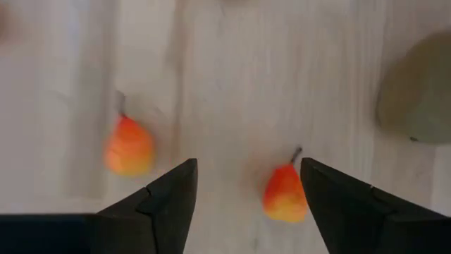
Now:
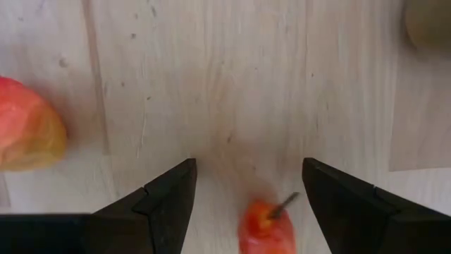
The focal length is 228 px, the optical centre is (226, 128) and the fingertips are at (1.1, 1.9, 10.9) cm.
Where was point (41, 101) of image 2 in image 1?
[147, 137]
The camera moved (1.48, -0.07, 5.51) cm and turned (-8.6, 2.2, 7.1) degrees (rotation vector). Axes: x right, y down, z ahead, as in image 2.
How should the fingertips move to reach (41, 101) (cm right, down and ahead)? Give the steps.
Same point in image 1: (147, 137)
Lens distortion: small
Corrected for the turn = (147, 137) rotated by (8.6, -2.2, -7.1) degrees = (137, 113)
Parallax in x = 137 - 41 = 96 px
Pixels from centre = 137 - 226 = -89 px
Depth = (focal length * move right - pixels from centre * move ahead) / parallax = (228 * 1.48 - (-89) * 5.51) / 96 = (337.44 - (-490.39)) / 96 = 827.83 / 96 = 8.6 cm
Right of the camera = (x - centre x) * depth / focal length = (41 - 226) * 8.6 / 228 = -7.0 cm
Down from the camera = (y - centre y) * depth / focal length = (101 - 128) * 8.6 / 228 = -1.0 cm
Offset = (right, down, depth) - fingertips = (-7.0, -1.0, 8.6) - (1.1, 1.9, 10.9) = (-8.1, -2.9, -2.3) cm
Between the fingers? no
